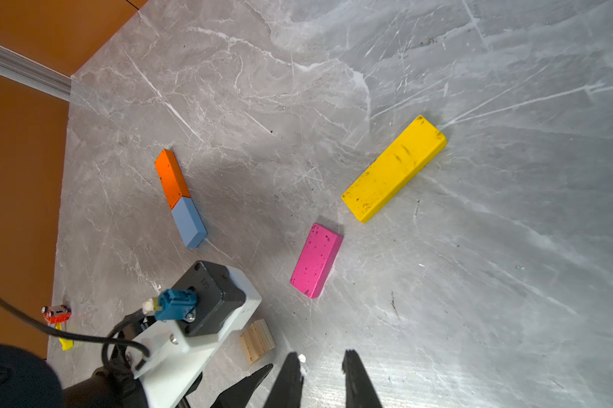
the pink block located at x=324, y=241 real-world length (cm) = 6.0
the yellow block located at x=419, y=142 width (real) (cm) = 3.2
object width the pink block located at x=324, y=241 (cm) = 3.1
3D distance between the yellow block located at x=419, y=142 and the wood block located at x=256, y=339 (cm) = 23.0
